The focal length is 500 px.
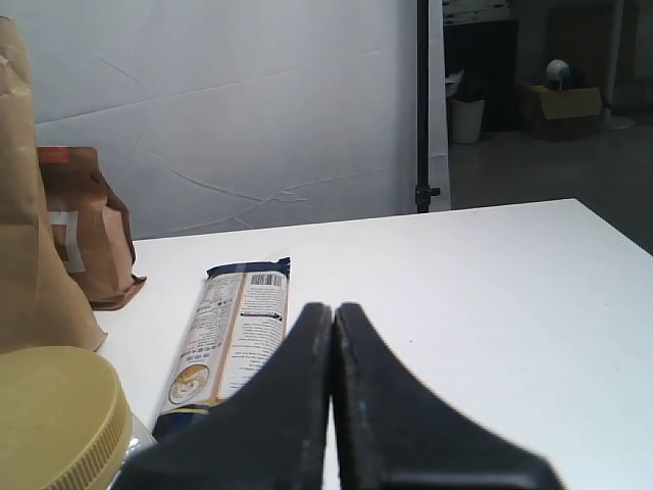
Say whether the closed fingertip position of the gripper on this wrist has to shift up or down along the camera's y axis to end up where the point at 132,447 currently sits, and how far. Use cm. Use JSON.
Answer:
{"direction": "down", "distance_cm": 5.2}

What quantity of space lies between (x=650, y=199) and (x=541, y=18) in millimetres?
1576

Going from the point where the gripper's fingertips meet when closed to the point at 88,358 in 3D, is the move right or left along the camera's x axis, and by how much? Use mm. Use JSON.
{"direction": "left", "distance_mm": 102}

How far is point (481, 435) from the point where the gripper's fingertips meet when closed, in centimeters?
5.9

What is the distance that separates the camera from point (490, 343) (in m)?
0.449

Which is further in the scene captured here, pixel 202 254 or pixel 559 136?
pixel 559 136

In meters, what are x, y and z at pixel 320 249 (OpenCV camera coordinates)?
(-0.006, 0.032, 0.641)

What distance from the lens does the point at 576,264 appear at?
560 millimetres

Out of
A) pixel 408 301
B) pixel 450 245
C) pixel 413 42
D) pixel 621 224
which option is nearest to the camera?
pixel 408 301

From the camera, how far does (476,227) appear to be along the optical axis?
2.185ft

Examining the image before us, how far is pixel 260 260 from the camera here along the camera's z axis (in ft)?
2.061

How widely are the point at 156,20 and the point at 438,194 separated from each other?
1.893 feet

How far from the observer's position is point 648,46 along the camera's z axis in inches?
135.90

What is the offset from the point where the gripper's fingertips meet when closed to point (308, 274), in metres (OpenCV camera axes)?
(-0.021, 0.025, 0.466)

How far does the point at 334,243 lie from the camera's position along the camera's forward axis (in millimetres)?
656

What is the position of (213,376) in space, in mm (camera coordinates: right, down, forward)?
(-89, 121, 401)

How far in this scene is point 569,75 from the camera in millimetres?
3543

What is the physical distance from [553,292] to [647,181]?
105.48 inches

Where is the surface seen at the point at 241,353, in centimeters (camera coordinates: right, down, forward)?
(-7.1, 10.9, 42.4)

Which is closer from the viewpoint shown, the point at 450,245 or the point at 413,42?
the point at 450,245

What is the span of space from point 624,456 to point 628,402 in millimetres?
54

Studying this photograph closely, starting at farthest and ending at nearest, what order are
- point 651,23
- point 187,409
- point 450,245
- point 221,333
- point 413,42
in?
point 651,23 > point 413,42 > point 450,245 > point 221,333 > point 187,409

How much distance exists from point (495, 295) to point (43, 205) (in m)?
0.418

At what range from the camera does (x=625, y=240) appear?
60.1cm

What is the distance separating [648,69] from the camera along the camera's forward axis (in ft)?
11.522

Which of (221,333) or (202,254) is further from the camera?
(202,254)

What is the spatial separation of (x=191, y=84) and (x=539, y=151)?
9.678 feet
